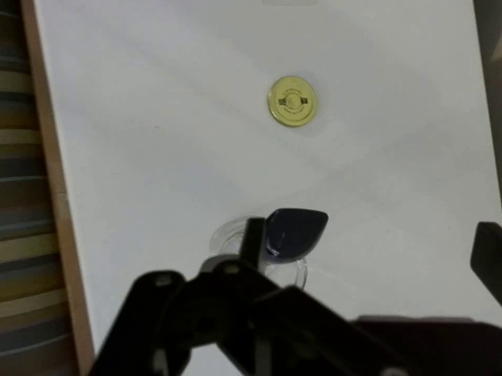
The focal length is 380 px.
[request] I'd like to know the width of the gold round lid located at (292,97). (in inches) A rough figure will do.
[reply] 3in
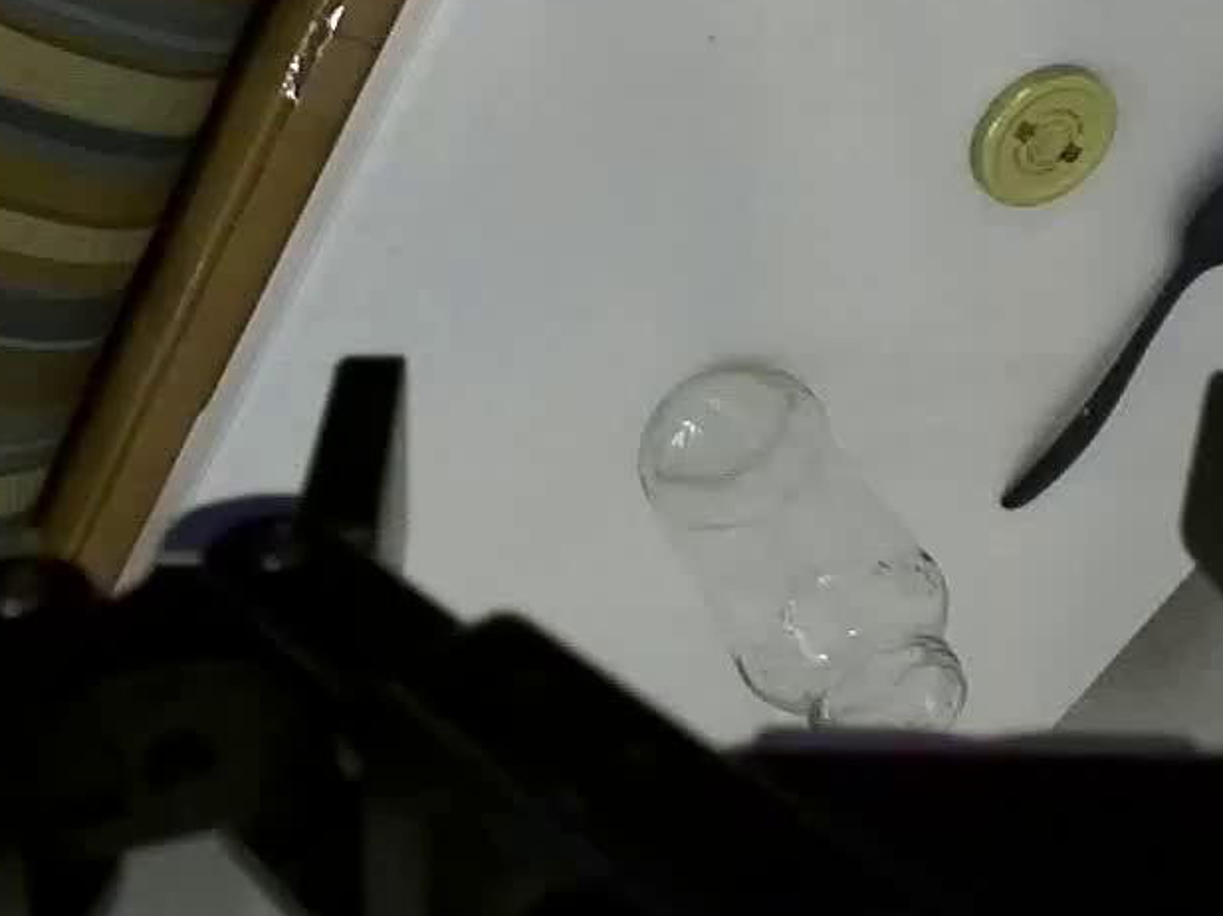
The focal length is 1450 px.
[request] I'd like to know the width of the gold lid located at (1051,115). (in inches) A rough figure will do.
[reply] 3in
